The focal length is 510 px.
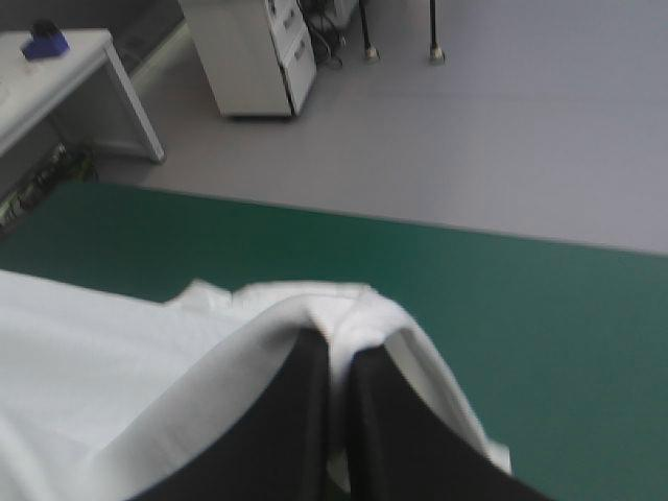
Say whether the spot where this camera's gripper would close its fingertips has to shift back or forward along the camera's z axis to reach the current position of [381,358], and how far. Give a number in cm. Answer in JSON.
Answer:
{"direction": "back", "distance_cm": 2.2}

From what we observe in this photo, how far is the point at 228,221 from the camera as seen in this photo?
875 millimetres

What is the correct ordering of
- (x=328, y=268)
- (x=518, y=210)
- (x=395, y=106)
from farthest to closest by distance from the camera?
(x=395, y=106) → (x=518, y=210) → (x=328, y=268)

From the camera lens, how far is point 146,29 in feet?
10.130

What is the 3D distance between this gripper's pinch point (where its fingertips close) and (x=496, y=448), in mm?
492

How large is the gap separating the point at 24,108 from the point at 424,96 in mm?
1597

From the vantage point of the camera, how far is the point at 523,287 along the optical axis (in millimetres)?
684

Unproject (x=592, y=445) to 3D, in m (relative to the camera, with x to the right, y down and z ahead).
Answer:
(0.266, 0.224, 0.533)

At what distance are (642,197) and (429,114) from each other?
908mm

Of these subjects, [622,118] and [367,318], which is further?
[622,118]

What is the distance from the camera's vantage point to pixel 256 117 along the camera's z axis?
99.96 inches

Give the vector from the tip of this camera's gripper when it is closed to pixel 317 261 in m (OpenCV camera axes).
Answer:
(-0.024, 0.021, 0.653)

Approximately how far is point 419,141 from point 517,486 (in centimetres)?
216.6

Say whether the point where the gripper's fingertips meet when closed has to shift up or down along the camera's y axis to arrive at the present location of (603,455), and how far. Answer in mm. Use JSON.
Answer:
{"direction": "down", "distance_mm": 199}

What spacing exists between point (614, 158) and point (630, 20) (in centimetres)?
102.3

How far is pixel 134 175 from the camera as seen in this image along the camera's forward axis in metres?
2.397

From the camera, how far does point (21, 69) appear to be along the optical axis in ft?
6.316

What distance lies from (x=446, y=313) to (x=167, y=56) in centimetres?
296.7

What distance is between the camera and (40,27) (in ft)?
6.211

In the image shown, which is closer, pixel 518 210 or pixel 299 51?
pixel 518 210

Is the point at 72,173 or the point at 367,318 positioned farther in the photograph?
the point at 72,173

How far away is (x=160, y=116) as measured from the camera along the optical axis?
2.719 metres

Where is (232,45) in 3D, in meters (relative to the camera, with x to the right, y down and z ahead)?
(-0.444, -0.798, 2.285)

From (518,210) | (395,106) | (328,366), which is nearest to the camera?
(328,366)

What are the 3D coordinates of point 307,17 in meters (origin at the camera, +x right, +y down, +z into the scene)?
(-0.130, -1.071, 2.653)

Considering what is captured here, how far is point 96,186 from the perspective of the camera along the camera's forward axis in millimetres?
1014

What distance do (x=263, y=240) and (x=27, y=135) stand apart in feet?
7.024
